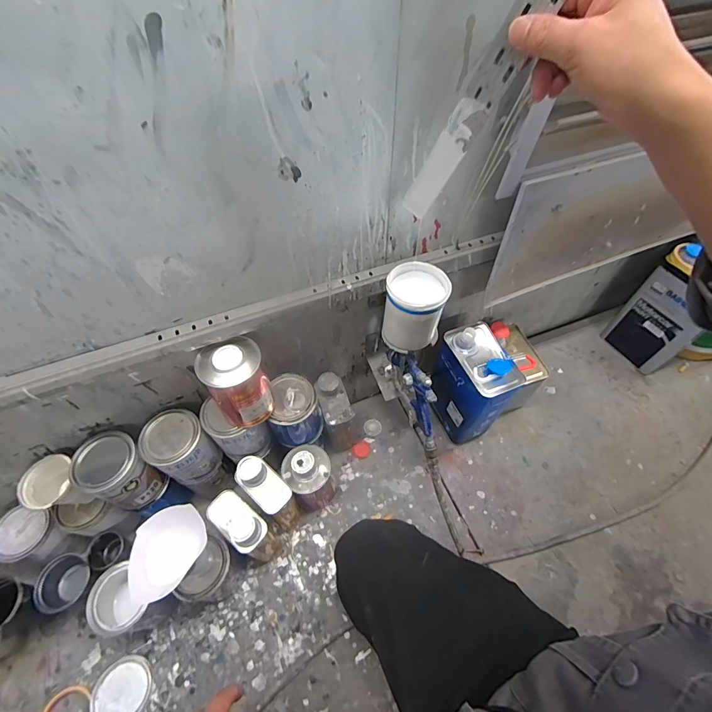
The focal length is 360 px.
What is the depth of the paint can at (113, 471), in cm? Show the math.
Endpoints: (84, 442), (143, 508)
Real span ~ 16.6 cm
Apparent span = sqrt((143 - 84)**2 + (508 - 442)**2) = 89 px
Distance = focal length * real span / apparent span = 360 * 16.6 / 89 = 67.1 cm
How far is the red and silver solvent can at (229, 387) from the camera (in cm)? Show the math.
Endpoints: (222, 342), (247, 427)
Real span ~ 15.3 cm
Apparent span = sqrt((247 - 222)**2 + (427 - 342)**2) = 89 px
Distance = focal length * real span / apparent span = 360 * 15.3 / 89 = 61.9 cm
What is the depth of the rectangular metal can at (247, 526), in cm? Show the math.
Endpoints: (214, 499), (273, 558)
Real span ~ 16.5 cm
Apparent span = sqrt((273 - 214)**2 + (558 - 499)**2) = 83 px
Distance = focal length * real span / apparent span = 360 * 16.5 / 83 = 71.6 cm
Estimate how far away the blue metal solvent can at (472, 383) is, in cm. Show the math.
Endpoints: (443, 336), (500, 416)
Real span ~ 22.6 cm
Apparent span = sqrt((500 - 443)**2 + (416 - 336)**2) = 98 px
Distance = focal length * real span / apparent span = 360 * 22.6 / 98 = 83.0 cm
